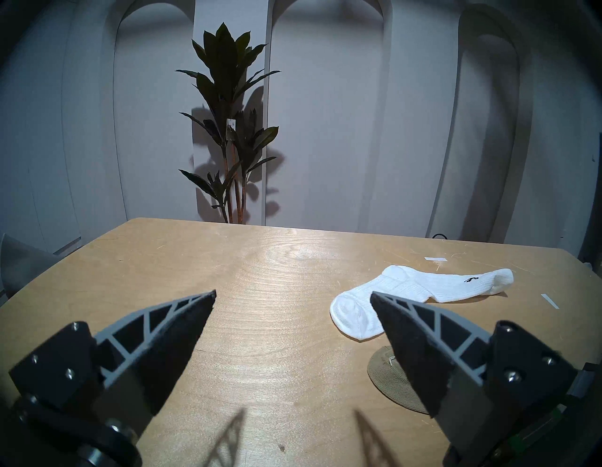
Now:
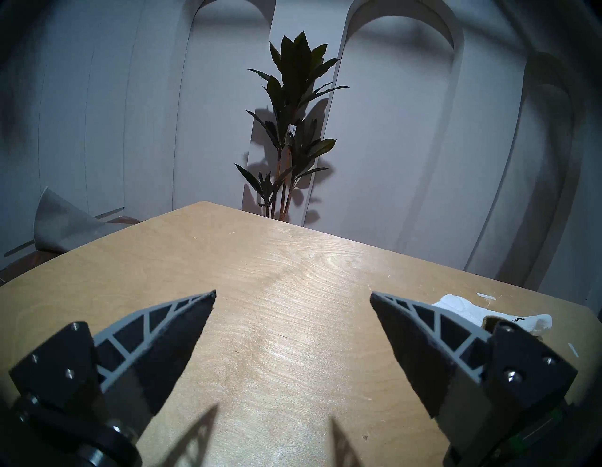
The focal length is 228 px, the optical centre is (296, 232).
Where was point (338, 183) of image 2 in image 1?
[290, 170]
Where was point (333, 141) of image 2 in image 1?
[276, 129]
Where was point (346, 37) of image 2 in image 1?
[272, 20]
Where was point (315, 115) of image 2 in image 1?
[253, 105]
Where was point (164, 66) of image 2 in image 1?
[93, 85]
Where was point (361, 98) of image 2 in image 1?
[297, 81]
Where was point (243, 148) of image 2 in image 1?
[187, 152]
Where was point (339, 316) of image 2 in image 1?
[267, 314]
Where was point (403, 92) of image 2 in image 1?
[339, 68]
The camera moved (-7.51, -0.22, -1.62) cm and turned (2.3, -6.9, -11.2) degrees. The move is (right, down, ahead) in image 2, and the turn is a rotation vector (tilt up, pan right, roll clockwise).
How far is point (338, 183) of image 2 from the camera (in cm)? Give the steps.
Match in image 1: (290, 170)
Lens distortion: small
With the camera's turn undone = (290, 170) rotated by (-2.3, 6.9, 11.2) degrees = (329, 182)
Parallax in x = 329 - 338 = -9 px, too small to triangulate
Estimated depth ≈ 182.5 cm
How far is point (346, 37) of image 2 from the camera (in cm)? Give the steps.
Match in image 1: (272, 20)
Lens distortion: too large to triangulate
Estimated depth ≈ 146.2 cm
